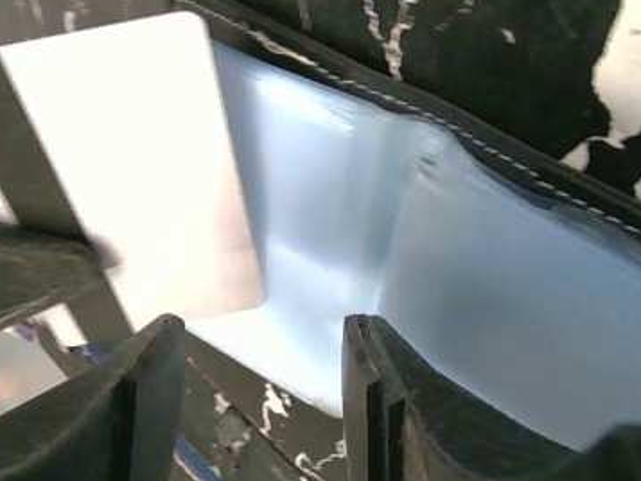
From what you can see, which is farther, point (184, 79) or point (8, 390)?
point (8, 390)

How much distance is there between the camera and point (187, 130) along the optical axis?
137 millimetres

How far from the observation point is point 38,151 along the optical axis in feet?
0.440

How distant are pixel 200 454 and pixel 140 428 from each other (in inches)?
8.82

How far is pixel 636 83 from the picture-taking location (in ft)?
0.346

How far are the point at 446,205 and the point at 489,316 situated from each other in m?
0.023

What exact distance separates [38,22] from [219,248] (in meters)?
0.132

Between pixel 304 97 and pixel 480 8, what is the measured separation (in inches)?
1.62

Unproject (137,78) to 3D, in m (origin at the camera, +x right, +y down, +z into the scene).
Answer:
(-0.033, -0.029, 0.127)

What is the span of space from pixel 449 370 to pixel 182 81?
0.078 meters

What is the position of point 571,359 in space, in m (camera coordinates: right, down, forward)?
(0.044, 0.021, 0.123)

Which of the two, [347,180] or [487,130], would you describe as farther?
[347,180]

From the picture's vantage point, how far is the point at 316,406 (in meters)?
0.197

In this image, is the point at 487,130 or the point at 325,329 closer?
the point at 487,130

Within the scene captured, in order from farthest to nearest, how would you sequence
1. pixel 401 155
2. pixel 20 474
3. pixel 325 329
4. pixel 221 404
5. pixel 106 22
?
pixel 221 404, pixel 106 22, pixel 325 329, pixel 401 155, pixel 20 474

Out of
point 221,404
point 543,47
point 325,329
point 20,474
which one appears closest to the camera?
point 20,474

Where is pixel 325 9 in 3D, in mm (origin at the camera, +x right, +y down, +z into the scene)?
(1, -47, 143)

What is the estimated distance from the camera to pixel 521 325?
128 mm

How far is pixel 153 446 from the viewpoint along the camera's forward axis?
118 millimetres

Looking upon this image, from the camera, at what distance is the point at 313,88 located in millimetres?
144

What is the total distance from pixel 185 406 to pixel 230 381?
0.062 metres

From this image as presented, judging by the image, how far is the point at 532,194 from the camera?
4.80 inches

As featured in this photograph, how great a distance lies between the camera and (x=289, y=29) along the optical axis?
15.3cm
